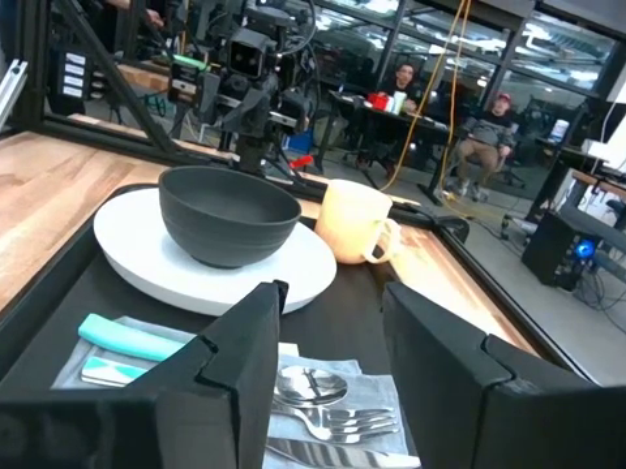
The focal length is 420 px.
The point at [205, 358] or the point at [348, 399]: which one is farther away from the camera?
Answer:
the point at [348, 399]
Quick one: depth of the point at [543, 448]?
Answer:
about 4.7cm
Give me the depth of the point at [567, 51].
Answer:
about 399.2cm
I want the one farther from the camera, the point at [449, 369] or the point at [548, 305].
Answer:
the point at [548, 305]
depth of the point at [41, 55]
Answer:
about 62.9cm
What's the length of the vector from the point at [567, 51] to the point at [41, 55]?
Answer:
about 459.1cm
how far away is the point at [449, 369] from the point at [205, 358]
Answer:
about 3.9cm
